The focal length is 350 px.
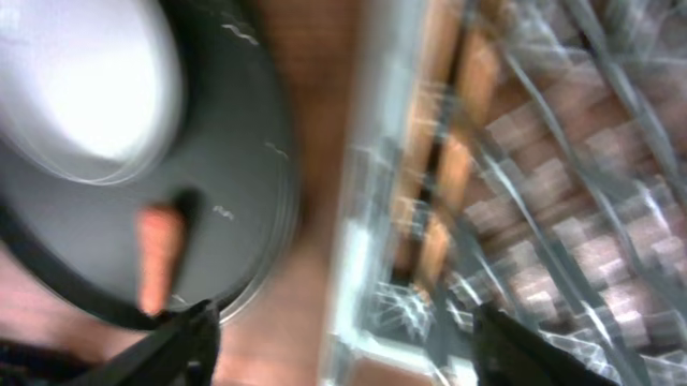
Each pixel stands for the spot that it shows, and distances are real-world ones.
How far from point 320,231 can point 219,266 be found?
0.343 feet

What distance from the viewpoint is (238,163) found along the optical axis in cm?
27.6

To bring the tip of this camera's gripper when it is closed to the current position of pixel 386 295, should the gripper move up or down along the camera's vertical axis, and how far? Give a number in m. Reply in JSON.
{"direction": "down", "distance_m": 0.042}

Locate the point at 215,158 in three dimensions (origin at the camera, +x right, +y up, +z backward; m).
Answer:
(-0.101, 0.027, -0.280)

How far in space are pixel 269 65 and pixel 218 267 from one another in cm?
18.0

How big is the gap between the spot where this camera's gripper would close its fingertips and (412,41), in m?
0.125

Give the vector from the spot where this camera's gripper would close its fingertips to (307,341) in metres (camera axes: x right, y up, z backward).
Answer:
(-0.029, -0.100, -0.219)

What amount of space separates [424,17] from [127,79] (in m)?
0.241

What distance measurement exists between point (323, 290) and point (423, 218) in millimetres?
111

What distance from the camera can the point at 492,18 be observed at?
0.193m

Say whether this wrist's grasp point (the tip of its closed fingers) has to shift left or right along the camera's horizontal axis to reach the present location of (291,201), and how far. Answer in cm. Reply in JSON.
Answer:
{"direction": "left", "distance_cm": 3.8}

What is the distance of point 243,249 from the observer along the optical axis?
29.8cm

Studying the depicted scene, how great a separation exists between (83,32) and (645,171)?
0.406 meters

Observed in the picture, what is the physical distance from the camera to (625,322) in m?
0.232

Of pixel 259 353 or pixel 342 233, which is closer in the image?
pixel 342 233

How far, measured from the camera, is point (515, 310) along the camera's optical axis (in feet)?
0.789

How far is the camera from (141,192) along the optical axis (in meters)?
0.311

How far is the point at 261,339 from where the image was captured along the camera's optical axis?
328 mm

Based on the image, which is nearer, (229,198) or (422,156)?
(422,156)

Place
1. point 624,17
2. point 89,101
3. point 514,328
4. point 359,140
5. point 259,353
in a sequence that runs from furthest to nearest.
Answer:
point 259,353
point 89,101
point 359,140
point 624,17
point 514,328

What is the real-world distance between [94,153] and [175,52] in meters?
0.129

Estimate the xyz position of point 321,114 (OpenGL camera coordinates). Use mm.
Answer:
(-13, 56, -249)

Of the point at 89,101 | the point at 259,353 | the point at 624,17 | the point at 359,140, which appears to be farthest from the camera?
the point at 259,353

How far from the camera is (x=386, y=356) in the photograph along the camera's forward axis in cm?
25.8

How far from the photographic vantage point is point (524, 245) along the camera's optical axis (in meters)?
0.236

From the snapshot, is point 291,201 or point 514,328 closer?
point 514,328

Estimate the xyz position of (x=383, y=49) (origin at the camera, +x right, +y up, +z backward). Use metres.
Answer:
(0.028, 0.093, -0.226)
